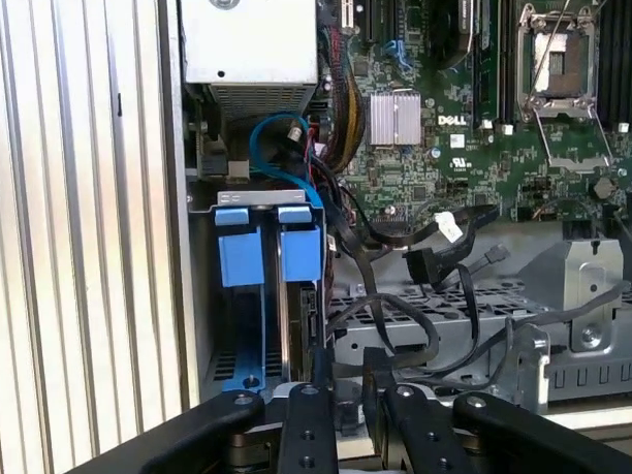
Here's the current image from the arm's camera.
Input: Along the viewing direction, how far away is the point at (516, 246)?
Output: Estimated at 38.7cm.
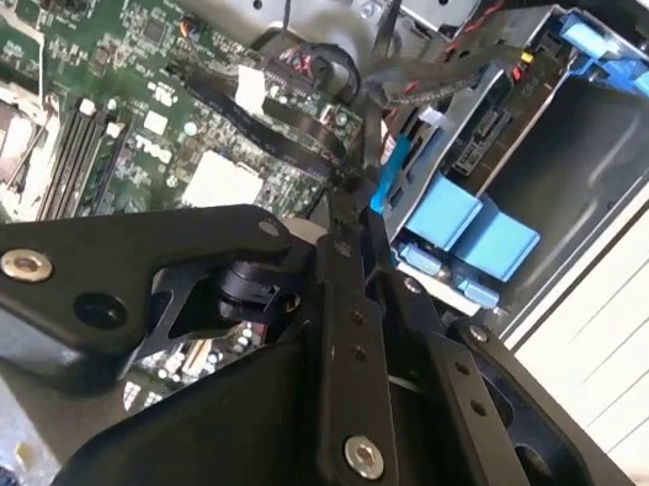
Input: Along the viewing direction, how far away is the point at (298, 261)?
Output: Estimated at 11.5cm.
